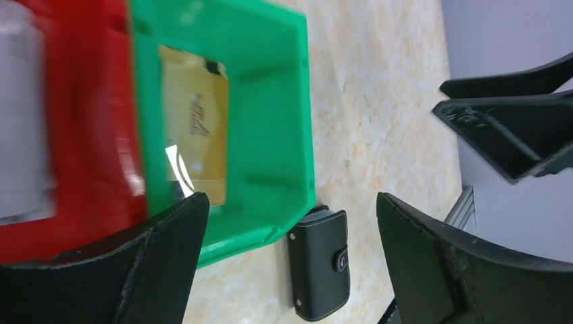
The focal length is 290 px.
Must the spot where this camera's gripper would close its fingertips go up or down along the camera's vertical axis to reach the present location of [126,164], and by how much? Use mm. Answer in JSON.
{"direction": "up", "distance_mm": 18}

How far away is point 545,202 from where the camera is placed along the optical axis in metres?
0.691

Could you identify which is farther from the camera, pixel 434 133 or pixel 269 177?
pixel 434 133

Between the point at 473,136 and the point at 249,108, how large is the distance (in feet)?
0.591

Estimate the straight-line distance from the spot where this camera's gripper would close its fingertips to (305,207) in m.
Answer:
0.072

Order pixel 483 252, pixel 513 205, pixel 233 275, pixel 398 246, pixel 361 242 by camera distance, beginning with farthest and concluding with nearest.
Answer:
pixel 513 205 > pixel 361 242 > pixel 233 275 > pixel 398 246 > pixel 483 252

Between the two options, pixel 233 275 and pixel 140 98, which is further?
pixel 233 275

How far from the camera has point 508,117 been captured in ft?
0.686

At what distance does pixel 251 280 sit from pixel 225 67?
0.198m

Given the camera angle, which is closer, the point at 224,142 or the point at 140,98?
the point at 140,98

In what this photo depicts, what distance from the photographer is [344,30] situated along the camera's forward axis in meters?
0.379

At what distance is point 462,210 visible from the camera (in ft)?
2.424

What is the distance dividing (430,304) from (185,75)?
0.210m

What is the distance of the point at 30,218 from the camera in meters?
0.168

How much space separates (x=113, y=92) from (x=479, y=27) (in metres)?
0.775

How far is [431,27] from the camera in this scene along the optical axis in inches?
22.86

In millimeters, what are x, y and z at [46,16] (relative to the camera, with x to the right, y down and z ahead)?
(-143, -85, 170)

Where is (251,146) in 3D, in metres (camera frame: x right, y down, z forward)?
(-0.034, -0.014, 0.250)

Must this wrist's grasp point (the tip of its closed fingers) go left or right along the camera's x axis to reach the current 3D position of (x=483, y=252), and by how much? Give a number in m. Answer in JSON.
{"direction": "right", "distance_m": 0.049}

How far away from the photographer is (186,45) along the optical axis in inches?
8.54

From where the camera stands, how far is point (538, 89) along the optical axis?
26.2cm

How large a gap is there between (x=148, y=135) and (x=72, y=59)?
74 mm

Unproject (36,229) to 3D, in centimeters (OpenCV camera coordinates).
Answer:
(-15.1, 4.0, 17.0)

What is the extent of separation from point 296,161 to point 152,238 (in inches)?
5.52

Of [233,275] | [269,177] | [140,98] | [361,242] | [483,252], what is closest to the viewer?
[483,252]

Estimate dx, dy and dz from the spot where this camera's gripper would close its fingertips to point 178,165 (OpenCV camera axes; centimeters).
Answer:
(-8.4, -1.7, 7.0)

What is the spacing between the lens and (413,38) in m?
0.524
